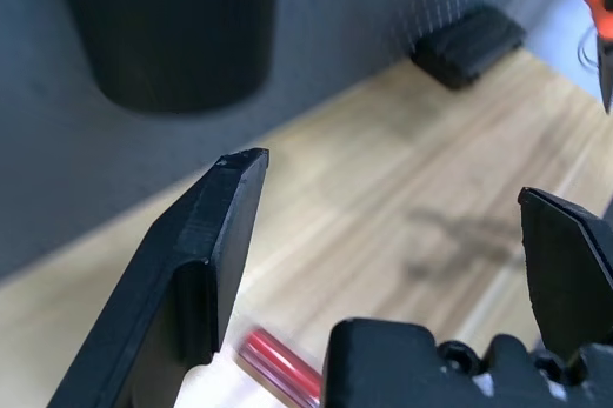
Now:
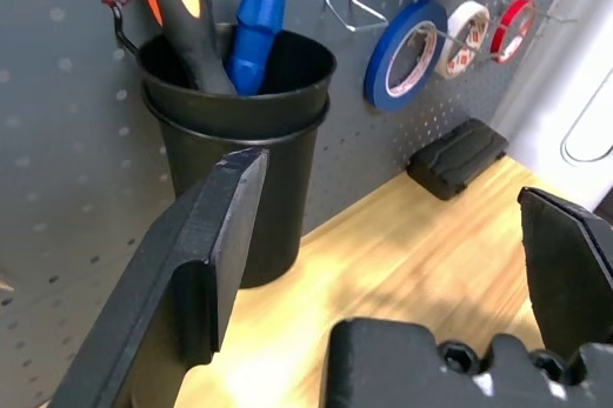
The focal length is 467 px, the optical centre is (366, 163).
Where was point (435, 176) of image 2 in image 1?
[445, 63]
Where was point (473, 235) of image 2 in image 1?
[488, 130]
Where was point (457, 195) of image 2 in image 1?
[469, 85]
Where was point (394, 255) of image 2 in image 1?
[396, 149]
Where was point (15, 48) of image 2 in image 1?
out of view
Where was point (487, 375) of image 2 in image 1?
on the gripper
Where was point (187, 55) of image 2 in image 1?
out of view
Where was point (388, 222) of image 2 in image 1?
[390, 113]
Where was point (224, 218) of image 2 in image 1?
on the gripper
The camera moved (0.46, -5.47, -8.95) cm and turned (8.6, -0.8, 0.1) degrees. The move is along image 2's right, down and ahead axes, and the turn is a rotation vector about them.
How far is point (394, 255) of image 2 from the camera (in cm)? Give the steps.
In image 1: (396, 149)
Lens distortion: small
With the camera's turn undone = (396, 149) rotated by (-8.6, 0.8, -0.1) degrees = (403, 219)
Shift in y = 219 - 255 = -36 px
Pixels from centre = 219 - 163 = 56 px
Depth = (focal length * move down - pixels from centre * move ahead) / shift = (467 * (-5.47) - 56 * (-8.95)) / (-36) = (-2554.49 - (-501.2)) / (-36) = -2053.29 / (-36) = 57.0 cm
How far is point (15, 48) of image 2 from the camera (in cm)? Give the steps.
In image 1: out of view, so can't triangulate
Depth by eye ≈ 19.8 cm
